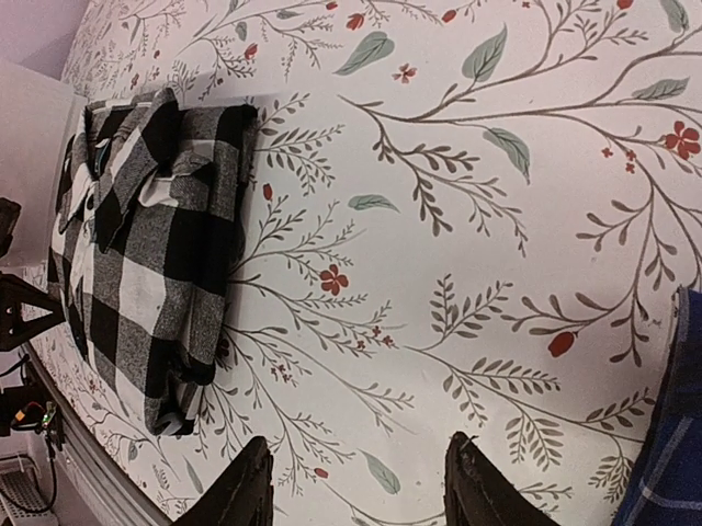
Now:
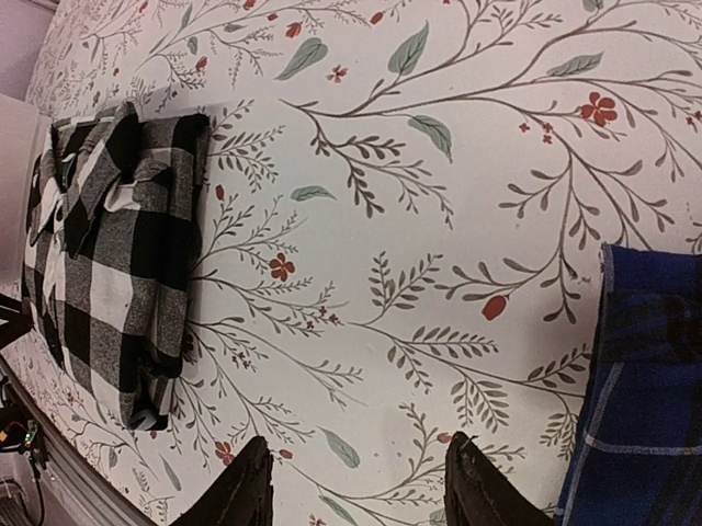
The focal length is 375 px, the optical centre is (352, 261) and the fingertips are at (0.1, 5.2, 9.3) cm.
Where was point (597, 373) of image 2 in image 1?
[661, 423]
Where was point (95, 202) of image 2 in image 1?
[130, 194]
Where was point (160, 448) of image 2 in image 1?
[184, 450]
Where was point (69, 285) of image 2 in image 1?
[98, 279]
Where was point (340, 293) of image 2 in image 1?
[397, 314]
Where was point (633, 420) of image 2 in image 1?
[692, 476]
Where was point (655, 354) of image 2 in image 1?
out of view
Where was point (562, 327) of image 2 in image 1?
[627, 369]
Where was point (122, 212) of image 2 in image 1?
[157, 207]
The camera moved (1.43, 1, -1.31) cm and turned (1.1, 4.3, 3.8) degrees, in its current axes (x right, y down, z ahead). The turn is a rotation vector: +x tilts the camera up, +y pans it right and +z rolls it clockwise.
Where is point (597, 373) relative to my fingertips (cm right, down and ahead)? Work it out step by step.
Match in image 1: (661, 423)
Lens distortion: too large to triangulate
Depth by eye ≈ 10.1 cm
Right of the camera ≈ 8.0 cm
Down from the camera ≈ 3.7 cm
From the fingertips = (right, down, depth) - fingertips = (8.0, 3.7, 10.1) - (0.1, 5.2, 9.3) = (7.9, -1.5, 0.8) cm
Is that point where the fingertips would close? no
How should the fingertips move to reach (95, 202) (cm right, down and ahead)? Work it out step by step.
Match in image 1: (130, 194)
Lens distortion: too large to triangulate
Depth by eye ≈ 18.4 cm
Right of the camera ≈ -15.2 cm
Down from the camera ≈ -3.5 cm
From the fingertips = (right, down, depth) - fingertips = (-15.2, -3.5, 18.4) - (0.1, 5.2, 9.3) = (-15.3, -8.7, 9.1) cm
Is that point where the fingertips would close? no
